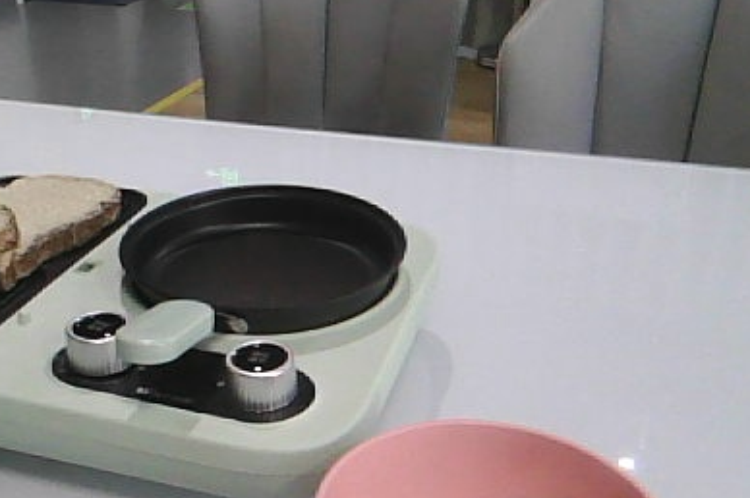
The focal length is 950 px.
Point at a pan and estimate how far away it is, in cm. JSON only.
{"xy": [283, 257], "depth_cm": 57.2}
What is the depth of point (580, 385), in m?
0.545
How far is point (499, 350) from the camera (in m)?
0.579
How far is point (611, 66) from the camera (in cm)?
124.2
